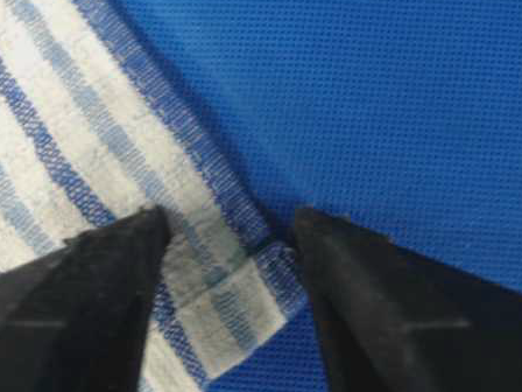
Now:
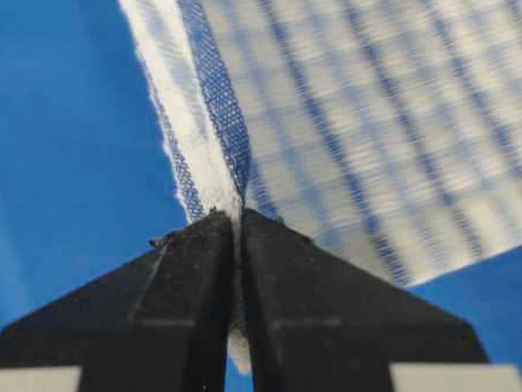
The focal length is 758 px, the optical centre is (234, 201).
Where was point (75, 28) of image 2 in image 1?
out of view
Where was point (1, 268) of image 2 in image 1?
out of view
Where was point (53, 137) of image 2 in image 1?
out of view
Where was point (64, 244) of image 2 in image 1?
out of view
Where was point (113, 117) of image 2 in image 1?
out of view
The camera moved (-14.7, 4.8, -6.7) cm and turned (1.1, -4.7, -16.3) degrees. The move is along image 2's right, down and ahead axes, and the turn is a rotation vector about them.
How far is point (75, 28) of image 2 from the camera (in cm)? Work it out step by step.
Same point in image 1: out of view, so can't triangulate
Depth ≈ 25.9 cm
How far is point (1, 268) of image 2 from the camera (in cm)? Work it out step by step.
Same point in image 1: out of view, so can't triangulate
Depth ≈ 25.3 cm
